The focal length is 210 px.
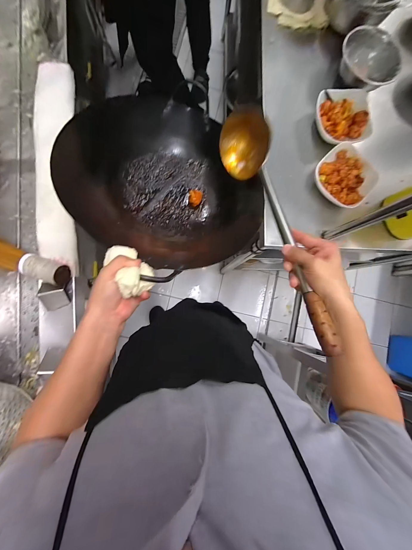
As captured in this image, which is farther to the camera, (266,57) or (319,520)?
(266,57)

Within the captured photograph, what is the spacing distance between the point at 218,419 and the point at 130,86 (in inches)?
69.31

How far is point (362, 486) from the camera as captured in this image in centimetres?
17.9

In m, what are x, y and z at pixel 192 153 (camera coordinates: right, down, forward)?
(-0.037, -0.335, 0.586)

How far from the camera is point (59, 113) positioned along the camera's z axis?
560mm

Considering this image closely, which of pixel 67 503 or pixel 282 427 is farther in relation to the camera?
pixel 282 427

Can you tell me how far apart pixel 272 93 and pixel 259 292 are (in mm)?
967

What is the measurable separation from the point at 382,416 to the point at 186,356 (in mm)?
386

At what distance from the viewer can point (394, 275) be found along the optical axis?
4.655 feet

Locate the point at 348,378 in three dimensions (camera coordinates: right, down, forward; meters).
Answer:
(0.229, 0.166, 0.341)

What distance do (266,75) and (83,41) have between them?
67.0 cm

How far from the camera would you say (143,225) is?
1.691 feet

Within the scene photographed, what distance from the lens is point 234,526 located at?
141mm

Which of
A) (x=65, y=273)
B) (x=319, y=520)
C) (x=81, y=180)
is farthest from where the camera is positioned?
(x=65, y=273)

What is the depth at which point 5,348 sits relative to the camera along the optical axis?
53.6 centimetres

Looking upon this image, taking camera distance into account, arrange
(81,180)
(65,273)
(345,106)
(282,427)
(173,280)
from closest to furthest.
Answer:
(282,427)
(81,180)
(65,273)
(345,106)
(173,280)

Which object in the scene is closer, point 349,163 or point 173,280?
point 349,163

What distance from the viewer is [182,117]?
0.55m

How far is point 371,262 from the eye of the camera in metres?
0.95

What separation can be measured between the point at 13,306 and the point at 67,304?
0.15m

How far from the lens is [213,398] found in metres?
0.24

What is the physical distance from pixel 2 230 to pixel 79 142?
0.35 meters

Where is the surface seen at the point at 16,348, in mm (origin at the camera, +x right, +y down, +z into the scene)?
(-481, 185, 542)
